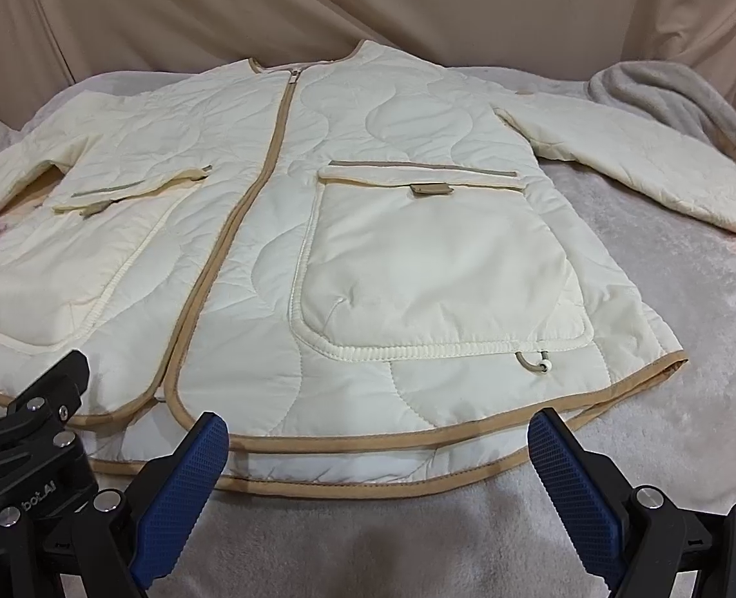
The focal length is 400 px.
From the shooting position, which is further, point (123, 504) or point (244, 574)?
point (244, 574)

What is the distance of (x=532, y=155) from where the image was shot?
0.43 m

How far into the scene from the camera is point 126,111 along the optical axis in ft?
1.66

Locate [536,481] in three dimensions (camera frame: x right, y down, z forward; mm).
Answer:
(94, 102, 193)

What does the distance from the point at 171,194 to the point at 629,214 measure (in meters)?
0.49

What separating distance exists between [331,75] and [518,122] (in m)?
0.28

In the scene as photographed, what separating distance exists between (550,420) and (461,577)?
0.396 feet

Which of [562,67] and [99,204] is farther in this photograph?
[562,67]

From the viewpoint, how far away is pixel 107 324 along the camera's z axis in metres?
0.24

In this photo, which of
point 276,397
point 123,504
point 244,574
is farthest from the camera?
point 276,397

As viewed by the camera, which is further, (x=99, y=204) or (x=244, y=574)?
(x=99, y=204)

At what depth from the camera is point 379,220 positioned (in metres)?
0.31

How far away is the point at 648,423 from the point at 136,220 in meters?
0.45

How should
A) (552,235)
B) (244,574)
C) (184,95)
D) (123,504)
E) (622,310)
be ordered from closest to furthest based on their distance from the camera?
(123,504) → (244,574) → (622,310) → (552,235) → (184,95)

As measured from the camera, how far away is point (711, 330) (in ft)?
0.86

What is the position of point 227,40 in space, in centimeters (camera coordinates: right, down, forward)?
(-24.8, -45.2, 56.2)

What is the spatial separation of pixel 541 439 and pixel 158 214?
36.6 cm

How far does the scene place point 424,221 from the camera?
0.31 meters

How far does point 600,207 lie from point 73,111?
2.584 feet

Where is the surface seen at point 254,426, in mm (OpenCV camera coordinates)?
(-60, 67, 198)

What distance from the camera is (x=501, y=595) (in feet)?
0.49

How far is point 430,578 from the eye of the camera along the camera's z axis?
160 millimetres

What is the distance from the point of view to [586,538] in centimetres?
6.8
